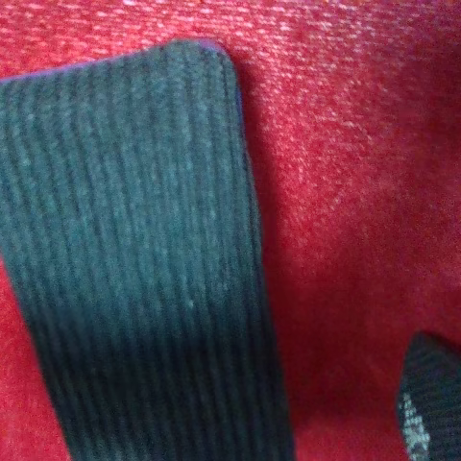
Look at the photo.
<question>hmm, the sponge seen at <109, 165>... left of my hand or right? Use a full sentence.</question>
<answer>Horizontally, the sponge seen at <109, 165> is offset from the gripper to the left.</answer>
